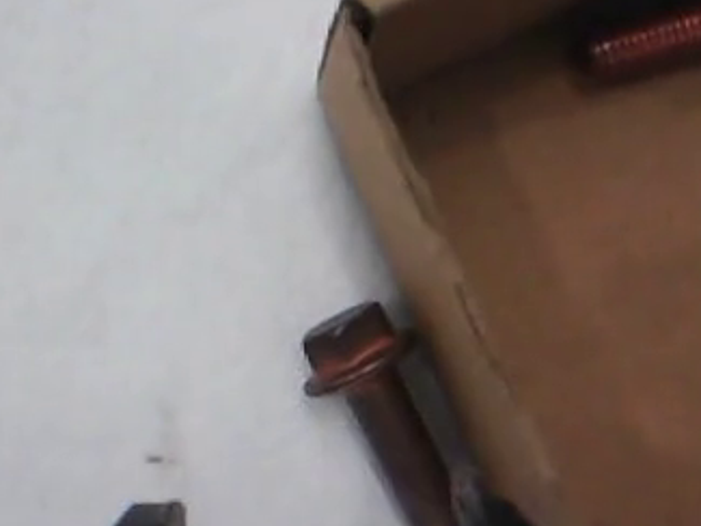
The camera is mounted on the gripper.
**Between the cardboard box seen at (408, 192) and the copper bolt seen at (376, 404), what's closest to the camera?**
cardboard box

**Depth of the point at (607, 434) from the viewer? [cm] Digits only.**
18.9

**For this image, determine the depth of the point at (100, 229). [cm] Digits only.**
18.1

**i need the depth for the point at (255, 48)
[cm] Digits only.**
18.6

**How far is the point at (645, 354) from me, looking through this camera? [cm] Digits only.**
19.1

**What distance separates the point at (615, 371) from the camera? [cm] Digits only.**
19.0

